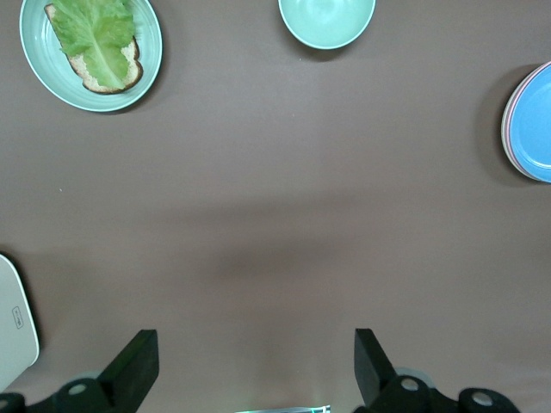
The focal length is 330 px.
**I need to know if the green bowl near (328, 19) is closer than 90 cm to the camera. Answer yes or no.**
Yes.

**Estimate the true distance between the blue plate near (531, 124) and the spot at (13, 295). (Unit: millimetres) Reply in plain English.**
Measured point to point, the blue plate near (531, 124) and the spot at (13, 295) are 909 mm apart.

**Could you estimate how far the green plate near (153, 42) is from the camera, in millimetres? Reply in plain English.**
Measured from the camera, the green plate near (153, 42) is 496 mm away.

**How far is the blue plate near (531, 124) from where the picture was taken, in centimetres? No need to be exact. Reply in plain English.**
The distance between the lens and the blue plate near (531, 124) is 55 cm.

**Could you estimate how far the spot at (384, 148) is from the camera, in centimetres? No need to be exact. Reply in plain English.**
In camera coordinates, the spot at (384, 148) has a depth of 56 cm.

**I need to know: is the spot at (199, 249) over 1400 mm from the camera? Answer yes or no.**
No.

